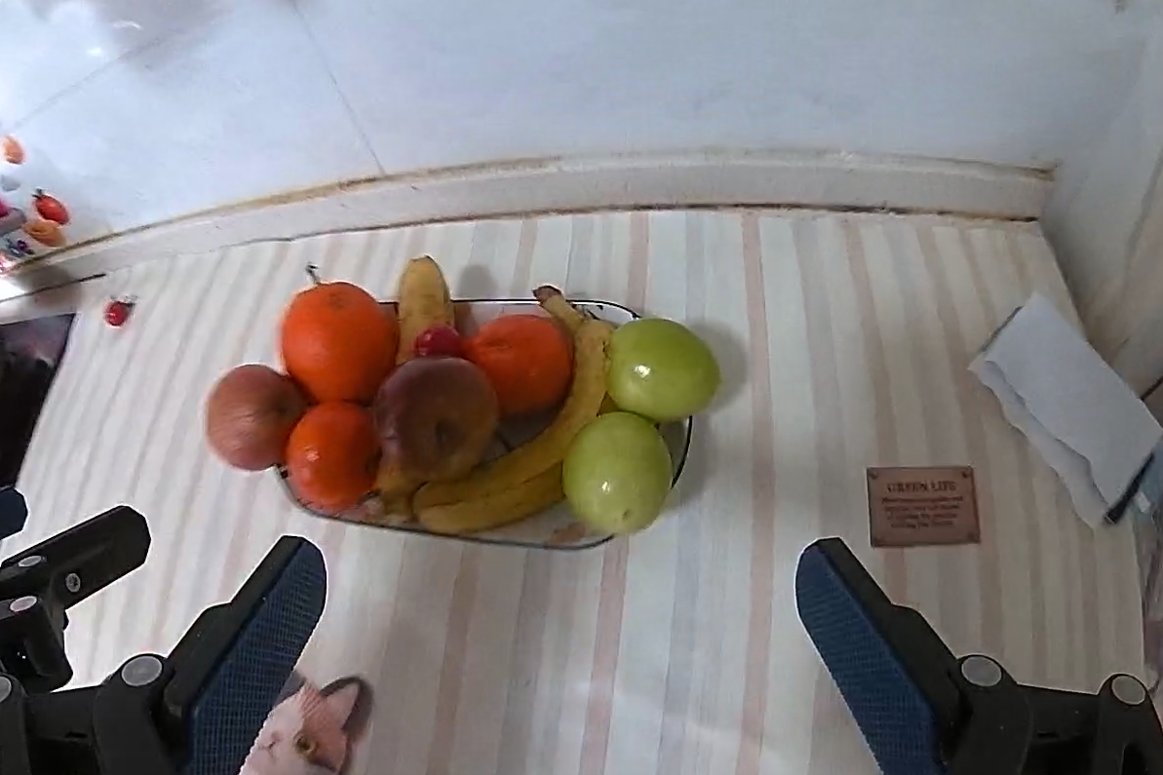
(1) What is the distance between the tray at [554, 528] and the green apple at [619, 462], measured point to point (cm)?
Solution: approximately 7cm
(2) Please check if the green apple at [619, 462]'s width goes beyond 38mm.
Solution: yep
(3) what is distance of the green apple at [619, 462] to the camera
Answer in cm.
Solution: approximately 28cm
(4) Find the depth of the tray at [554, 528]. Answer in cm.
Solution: approximately 32cm
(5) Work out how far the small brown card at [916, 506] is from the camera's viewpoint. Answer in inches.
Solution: approximately 12in
